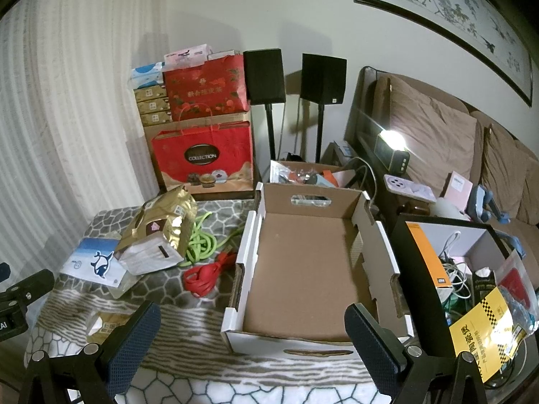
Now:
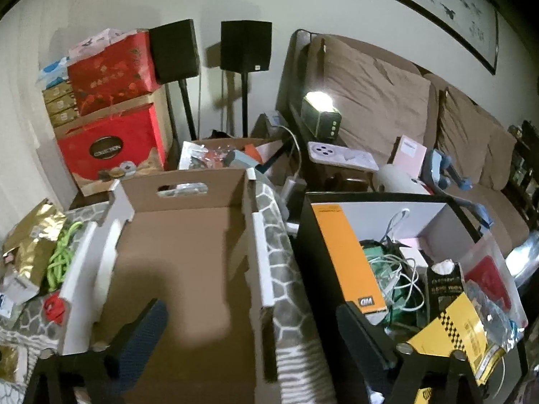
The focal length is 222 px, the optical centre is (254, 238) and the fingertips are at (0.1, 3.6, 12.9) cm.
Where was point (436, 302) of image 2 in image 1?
[479, 294]
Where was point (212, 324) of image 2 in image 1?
[346, 295]
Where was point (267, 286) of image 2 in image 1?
[395, 265]
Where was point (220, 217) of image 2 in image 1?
[337, 225]
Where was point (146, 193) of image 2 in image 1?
[276, 198]
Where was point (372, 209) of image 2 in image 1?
[437, 230]
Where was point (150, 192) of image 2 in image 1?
[281, 198]
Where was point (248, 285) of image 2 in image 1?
[365, 272]
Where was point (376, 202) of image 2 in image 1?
[439, 224]
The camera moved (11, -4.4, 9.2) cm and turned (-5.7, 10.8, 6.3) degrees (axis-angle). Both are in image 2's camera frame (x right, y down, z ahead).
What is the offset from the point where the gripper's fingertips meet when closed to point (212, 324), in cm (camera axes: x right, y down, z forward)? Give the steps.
In image 1: (346, 295)
Lens distortion: too large to triangulate
Depth by eye ~ 19.2 cm
Right of the camera ~ -3.8 cm
Down from the camera ~ 8.0 cm
Offset = (right, down, depth) - fingertips = (-3.8, 8.0, 19.2) - (0.1, 3.6, 12.9) = (-3.9, 4.4, 6.3) cm
Between the fingers? no
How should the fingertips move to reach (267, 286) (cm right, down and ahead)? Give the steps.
In image 1: (395, 265)
Lens distortion: too large to triangulate
Depth by eye ~ 15.3 cm
Right of the camera = (x - centre x) * depth / focal length = (267 - 254) * 15.3 / 222 = 0.9 cm
Down from the camera = (y - centre y) * depth / focal length = (286 - 238) * 15.3 / 222 = 3.3 cm
Offset = (right, down, depth) - fingertips = (0.9, 3.3, 15.3) - (0.1, 3.6, 12.9) = (0.8, -0.3, 2.4) cm
Between the fingers? no
